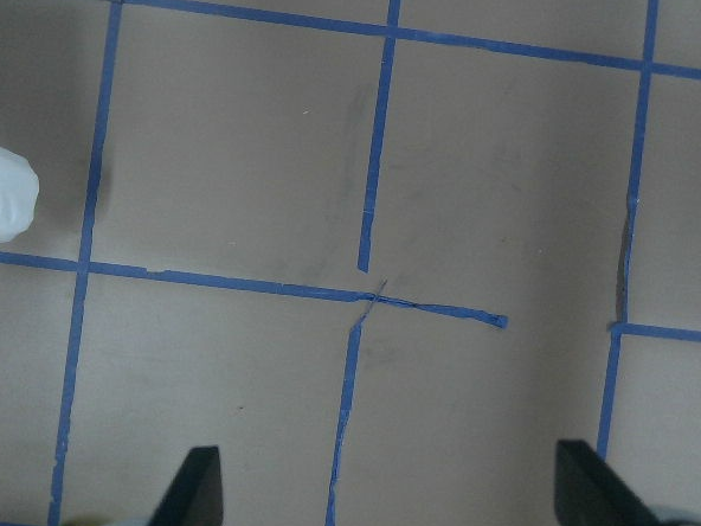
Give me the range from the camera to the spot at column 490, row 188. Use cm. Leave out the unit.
49.4
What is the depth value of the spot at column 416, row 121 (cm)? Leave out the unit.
49.0
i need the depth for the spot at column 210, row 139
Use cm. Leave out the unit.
48.1
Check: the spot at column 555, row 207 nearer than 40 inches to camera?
Yes.
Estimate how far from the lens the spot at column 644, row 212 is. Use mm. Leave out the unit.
502
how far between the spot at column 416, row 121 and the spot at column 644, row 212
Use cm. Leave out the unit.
22.4
